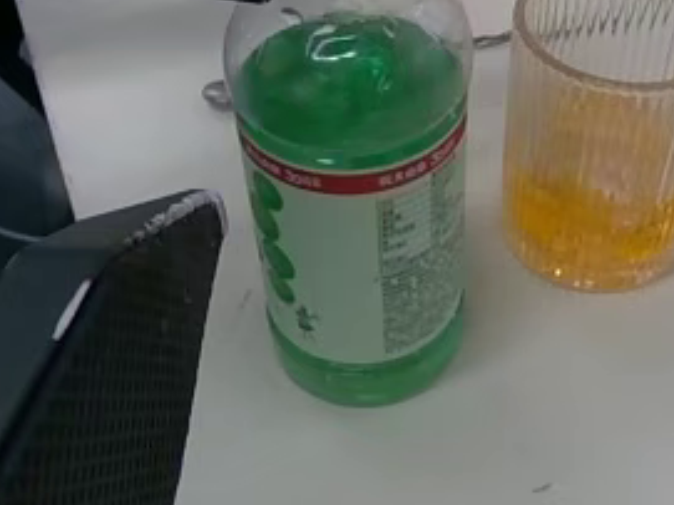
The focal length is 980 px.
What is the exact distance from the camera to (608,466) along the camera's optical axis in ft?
0.952

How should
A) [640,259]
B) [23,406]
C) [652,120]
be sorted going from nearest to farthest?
[23,406], [652,120], [640,259]

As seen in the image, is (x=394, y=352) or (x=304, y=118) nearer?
(x=304, y=118)

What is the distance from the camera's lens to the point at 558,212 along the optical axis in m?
0.310

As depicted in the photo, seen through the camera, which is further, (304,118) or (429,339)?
(429,339)

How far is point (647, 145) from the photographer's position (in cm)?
27.8

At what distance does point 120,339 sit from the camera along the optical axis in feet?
0.259

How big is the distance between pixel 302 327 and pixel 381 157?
0.233 feet

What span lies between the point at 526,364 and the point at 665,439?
49 mm

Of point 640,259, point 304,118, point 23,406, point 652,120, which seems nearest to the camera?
point 23,406

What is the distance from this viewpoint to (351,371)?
0.964ft

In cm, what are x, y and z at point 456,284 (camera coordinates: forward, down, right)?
(28.9, 0.9, 3.5)

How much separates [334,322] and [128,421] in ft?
0.641

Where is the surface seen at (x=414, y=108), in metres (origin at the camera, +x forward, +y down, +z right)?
(0.224, -0.034, 0.018)

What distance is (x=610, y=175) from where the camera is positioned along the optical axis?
0.944 feet

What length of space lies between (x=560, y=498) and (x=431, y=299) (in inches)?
2.73

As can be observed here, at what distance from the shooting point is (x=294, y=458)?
30.0 cm

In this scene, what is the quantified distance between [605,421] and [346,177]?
0.126m

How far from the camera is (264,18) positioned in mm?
221

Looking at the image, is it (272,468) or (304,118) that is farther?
(272,468)

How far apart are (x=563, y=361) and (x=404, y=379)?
5.5 centimetres

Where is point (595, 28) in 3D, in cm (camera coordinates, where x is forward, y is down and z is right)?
(31.3, -7.4, 8.6)

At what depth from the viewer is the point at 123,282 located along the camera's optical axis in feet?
0.263
